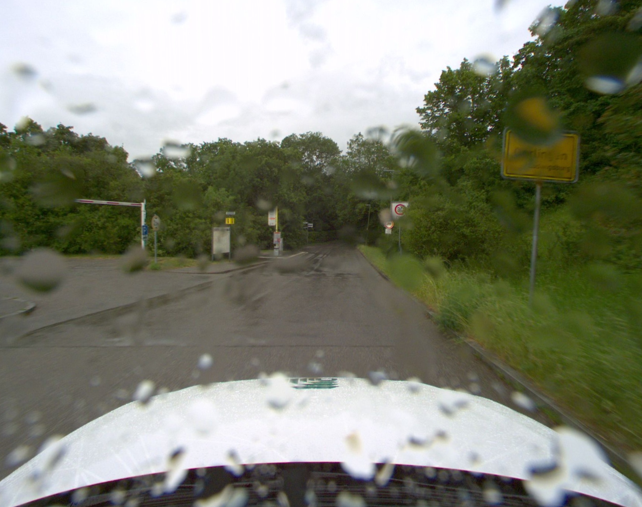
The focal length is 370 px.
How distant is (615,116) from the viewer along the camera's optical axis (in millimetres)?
3618

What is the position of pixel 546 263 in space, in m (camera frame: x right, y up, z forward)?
(6.57, -0.27, 11.21)

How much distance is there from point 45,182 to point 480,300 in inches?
949

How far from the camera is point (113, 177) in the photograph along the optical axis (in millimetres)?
23709

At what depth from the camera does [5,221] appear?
19458 mm

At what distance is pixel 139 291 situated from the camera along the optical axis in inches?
397

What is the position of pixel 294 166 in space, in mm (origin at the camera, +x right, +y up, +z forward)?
(-3533, 10760, 45418)

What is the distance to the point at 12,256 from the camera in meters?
19.5

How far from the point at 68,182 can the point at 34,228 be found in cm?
315

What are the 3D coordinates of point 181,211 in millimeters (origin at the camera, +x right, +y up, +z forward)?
(-8479, 2505, 21628)

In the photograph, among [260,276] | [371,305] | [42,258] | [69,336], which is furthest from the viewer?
[42,258]

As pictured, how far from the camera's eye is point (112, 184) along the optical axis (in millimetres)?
22209

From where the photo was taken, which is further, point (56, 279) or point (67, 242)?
point (67, 242)

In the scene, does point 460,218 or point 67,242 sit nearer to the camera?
point 460,218

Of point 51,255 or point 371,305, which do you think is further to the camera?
point 51,255

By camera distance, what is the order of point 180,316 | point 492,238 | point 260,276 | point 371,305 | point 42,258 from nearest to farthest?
point 180,316, point 371,305, point 492,238, point 260,276, point 42,258

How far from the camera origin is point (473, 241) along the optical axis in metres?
12.9

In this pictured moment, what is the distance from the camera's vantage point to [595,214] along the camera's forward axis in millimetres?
5558

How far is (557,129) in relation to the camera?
5.46m

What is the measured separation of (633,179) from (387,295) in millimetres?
6479

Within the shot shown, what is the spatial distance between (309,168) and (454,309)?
75.3m

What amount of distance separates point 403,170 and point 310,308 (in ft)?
66.0

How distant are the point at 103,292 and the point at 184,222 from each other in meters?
12.4
